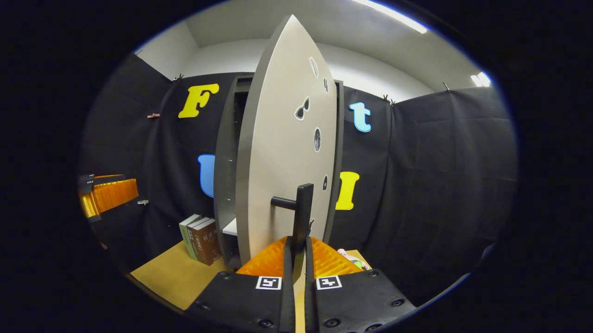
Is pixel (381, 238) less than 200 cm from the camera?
yes
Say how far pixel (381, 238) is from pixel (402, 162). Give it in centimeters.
74.0 cm
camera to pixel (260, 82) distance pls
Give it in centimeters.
10.1 cm
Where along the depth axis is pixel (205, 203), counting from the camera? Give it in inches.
33.2 in
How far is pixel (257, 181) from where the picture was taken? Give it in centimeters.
11.2 cm
